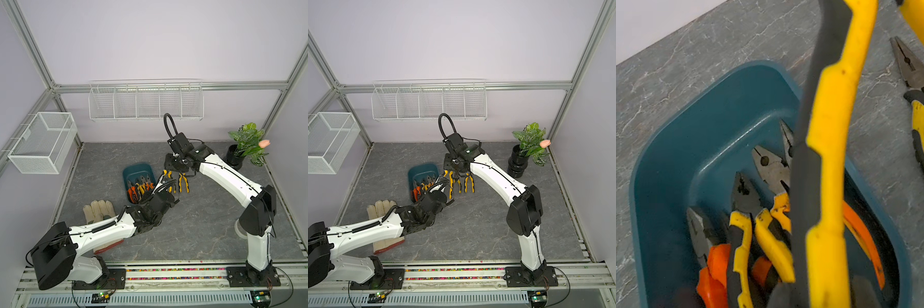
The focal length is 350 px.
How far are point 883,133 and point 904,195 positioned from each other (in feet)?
0.178

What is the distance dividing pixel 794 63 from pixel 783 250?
0.653 feet

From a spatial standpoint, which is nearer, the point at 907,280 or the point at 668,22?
the point at 907,280

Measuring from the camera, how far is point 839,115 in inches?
2.80

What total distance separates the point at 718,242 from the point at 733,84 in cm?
12.9

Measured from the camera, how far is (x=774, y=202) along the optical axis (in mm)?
316

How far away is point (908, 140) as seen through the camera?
27.8 centimetres

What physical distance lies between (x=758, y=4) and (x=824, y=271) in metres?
0.450

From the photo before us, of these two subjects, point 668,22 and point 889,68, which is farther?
point 668,22

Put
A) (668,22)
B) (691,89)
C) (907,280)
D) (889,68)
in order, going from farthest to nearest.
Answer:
(668,22) → (691,89) → (889,68) → (907,280)

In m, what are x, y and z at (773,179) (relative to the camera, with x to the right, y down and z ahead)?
(0.006, 0.019, 0.310)

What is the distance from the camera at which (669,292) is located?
282 mm

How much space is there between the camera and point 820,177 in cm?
7.1

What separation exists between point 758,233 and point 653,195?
0.353 feet

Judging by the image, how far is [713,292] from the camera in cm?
28.8

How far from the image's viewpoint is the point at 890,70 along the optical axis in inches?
12.32

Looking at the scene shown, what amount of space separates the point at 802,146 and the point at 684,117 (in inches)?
11.05

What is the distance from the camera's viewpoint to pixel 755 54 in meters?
0.424

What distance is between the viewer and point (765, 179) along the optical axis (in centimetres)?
31.5

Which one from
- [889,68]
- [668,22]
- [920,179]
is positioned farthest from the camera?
[668,22]

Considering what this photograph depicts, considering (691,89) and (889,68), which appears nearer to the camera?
(889,68)

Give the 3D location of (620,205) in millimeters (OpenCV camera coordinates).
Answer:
(-162, 50, 427)

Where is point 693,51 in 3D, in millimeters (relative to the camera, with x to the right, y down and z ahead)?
(-104, -137, 495)
